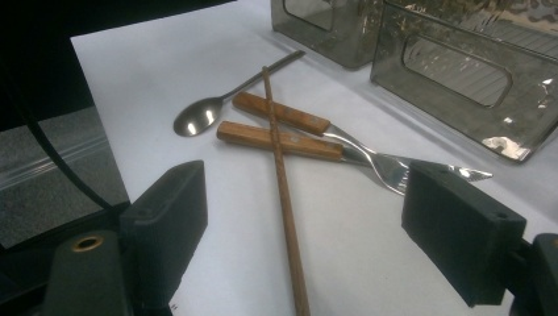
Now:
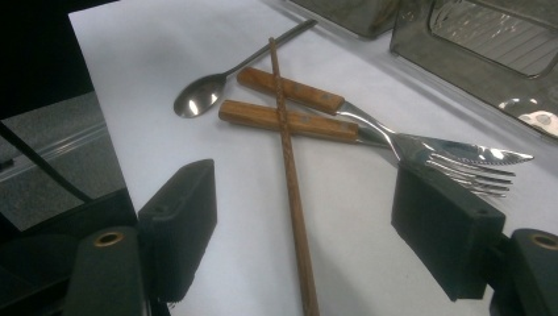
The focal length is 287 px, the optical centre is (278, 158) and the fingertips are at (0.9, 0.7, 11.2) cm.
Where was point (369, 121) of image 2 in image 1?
[352, 142]
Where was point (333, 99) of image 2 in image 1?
[320, 122]
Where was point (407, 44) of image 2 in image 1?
[385, 75]
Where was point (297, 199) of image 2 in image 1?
[289, 210]
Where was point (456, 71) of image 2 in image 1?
[427, 100]
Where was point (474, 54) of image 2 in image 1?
[441, 86]
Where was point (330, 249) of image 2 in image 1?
[319, 255]
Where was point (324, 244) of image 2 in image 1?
[313, 250]
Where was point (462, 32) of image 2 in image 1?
[433, 65]
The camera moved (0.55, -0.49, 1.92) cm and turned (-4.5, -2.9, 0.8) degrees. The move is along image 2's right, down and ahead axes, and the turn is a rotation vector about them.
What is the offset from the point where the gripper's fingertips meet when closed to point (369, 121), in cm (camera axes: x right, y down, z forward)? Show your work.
Same point in image 1: (352, 142)
Lens distortion: small
With the camera's turn undone = (352, 142) rotated by (4.5, 2.9, -0.8) degrees = (368, 118)
Disparity in y = 118 - 121 = -3 px, too small to triangulate
Depth ≈ 18.8 cm
Right of the camera = (x - centre x) × depth / focal length = (369 - 278) × 18.8 / 287 = 6.0 cm
Down from the camera = (y - centre y) × depth / focal length = (121 - 158) × 18.8 / 287 = -2.4 cm
Offset = (right, down, depth) - fingertips = (6.0, -2.4, 18.8) - (0.9, 0.7, 11.2) = (5.1, -3.1, 7.6) cm
Between the fingers? no
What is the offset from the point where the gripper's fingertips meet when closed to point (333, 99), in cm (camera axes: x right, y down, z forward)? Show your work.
Same point in image 1: (320, 122)
Lens distortion: small
With the camera's turn undone = (320, 122) rotated by (4.5, 2.9, -0.8) degrees = (335, 98)
Disparity in x = 335 - 333 = 2 px, too small to triangulate
Depth ≈ 19.2 cm
Right of the camera = (x - centre x) × depth / focal length = (333 - 278) × 19.2 / 287 = 3.7 cm
Down from the camera = (y - centre y) × depth / focal length = (99 - 158) × 19.2 / 287 = -3.9 cm
Offset = (right, down, depth) - fingertips = (3.7, -3.9, 19.2) - (0.9, 0.7, 11.2) = (2.8, -4.6, 8.0) cm
Between the fingers? no
